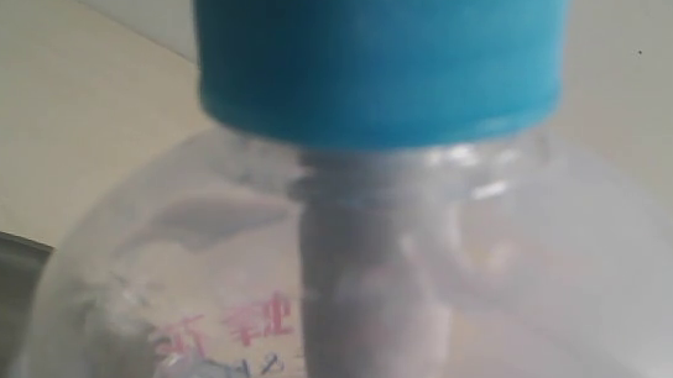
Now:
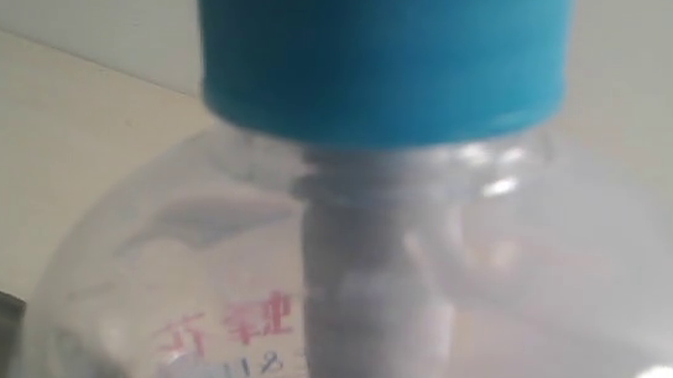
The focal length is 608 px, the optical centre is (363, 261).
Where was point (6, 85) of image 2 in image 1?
[130, 86]
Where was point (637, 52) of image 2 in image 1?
out of view
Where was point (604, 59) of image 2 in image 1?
out of view
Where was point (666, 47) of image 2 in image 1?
out of view
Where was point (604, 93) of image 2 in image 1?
out of view
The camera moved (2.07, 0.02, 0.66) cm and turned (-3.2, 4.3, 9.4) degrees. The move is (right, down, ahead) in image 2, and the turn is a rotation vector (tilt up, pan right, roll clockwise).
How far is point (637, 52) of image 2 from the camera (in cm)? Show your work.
Same point in image 1: out of view, so can't triangulate
Depth ≈ 43.8 cm
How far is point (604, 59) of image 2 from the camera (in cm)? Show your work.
Same point in image 1: out of view, so can't triangulate
Depth ≈ 44.5 cm
